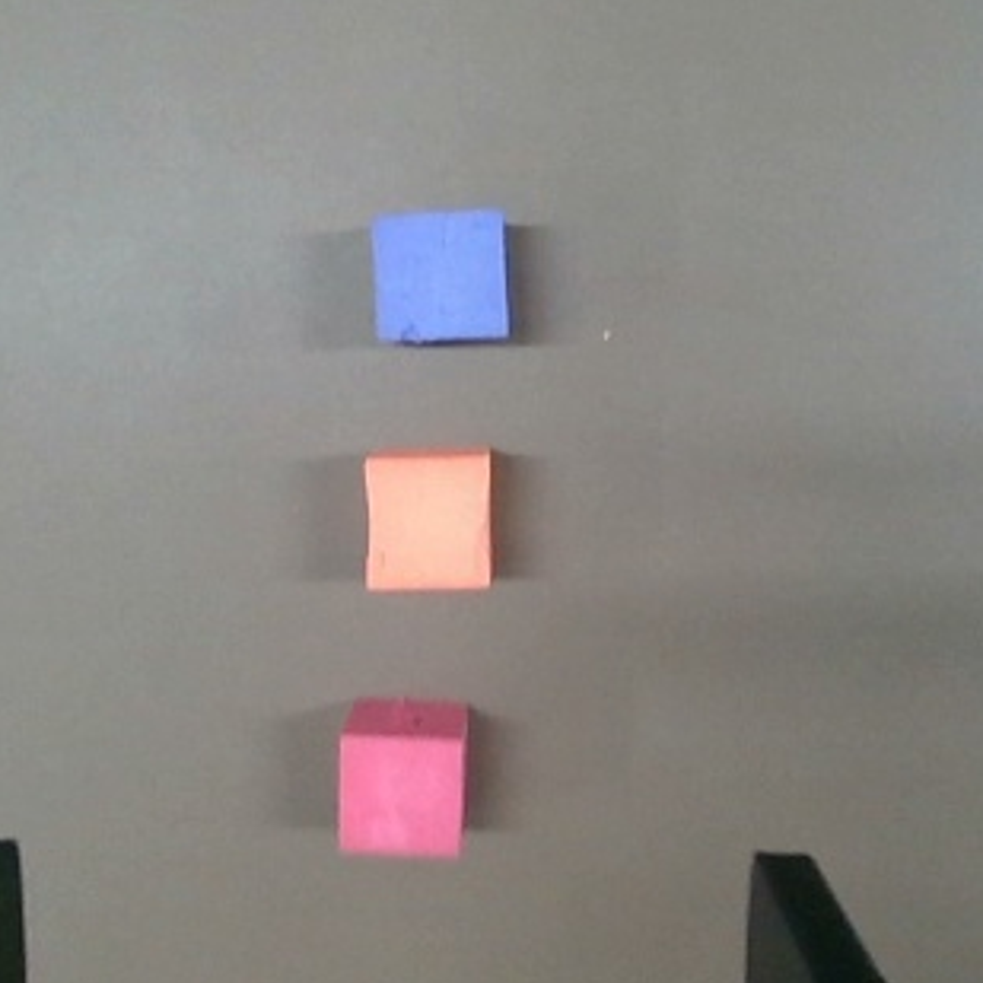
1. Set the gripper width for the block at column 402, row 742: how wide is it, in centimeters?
6.0
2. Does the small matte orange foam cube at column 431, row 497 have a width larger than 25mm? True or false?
True.
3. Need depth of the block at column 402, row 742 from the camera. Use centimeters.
59.8
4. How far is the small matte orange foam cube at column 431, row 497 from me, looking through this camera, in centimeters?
58.2
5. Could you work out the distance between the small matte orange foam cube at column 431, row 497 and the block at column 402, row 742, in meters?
0.121
